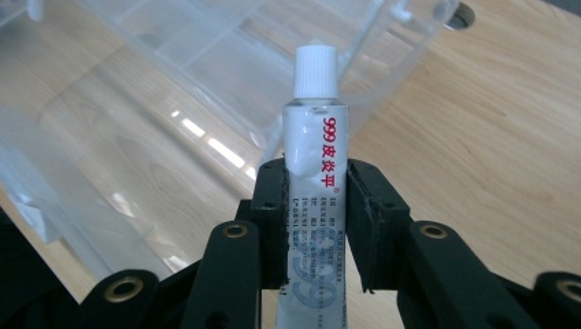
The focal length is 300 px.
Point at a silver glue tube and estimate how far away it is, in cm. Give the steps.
Position in the image: (311, 298)
Edges: (289, 187), (345, 187)
Apparent size = 345 - 289 = 56 px
True size ≈ 1.8 cm
Distance from the camera = focal length × true size / apparent size = 300 × 1.8 / 56 = 9.6 cm
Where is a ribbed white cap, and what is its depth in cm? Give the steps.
Position in the image: (315, 66)
Edges: (315, 45), (315, 98)
Apparent size = 98 - 45 = 53 px
True size ≈ 1.8 cm
Distance from the camera = focal length × true size / apparent size = 300 × 1.8 / 53 = 10.2 cm
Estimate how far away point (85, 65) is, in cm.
36.6
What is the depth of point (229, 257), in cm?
6.4
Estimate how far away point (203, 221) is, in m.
0.293
